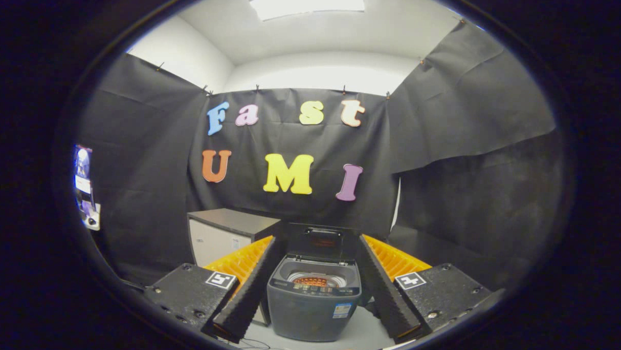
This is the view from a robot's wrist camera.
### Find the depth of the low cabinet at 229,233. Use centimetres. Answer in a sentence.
The low cabinet at 229,233 is at a depth of 52.1 centimetres.

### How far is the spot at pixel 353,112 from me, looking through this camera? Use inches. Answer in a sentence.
In camera coordinates, the spot at pixel 353,112 has a depth of 46.8 inches.

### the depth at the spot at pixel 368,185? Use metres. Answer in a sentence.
Relative to the camera, the spot at pixel 368,185 sits at a depth of 1.094 metres.

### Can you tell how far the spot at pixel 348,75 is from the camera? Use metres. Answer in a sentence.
The distance from the camera to the spot at pixel 348,75 is 1.290 metres.

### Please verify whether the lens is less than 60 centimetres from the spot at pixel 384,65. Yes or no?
no

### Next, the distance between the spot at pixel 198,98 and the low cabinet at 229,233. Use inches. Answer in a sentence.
The distance from the spot at pixel 198,98 to the low cabinet at 229,233 is 55.4 inches.

